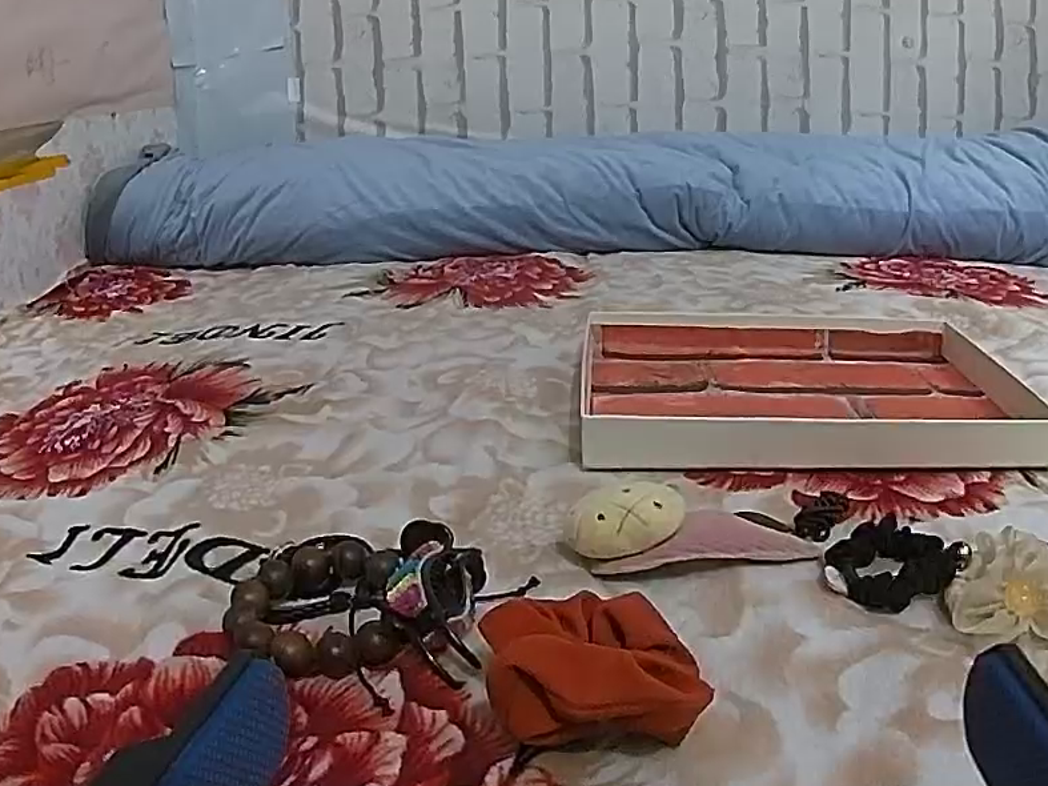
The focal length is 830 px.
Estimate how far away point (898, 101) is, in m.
1.444
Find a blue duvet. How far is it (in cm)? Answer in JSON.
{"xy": [1032, 193], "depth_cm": 107.9}
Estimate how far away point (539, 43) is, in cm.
140.6
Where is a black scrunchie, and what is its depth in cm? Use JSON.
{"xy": [922, 561], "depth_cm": 38.3}
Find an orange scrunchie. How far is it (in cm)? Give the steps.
Location: (573, 662)
Edge pixels: (486, 668), (697, 668)
Size in pixels = 697 - 486 = 211 px
Actual size ≈ 7.1 cm
Depth = focal length * actual size / size in pixels = 830 * 7.1 / 211 = 27.9 cm
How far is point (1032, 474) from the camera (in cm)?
51.1
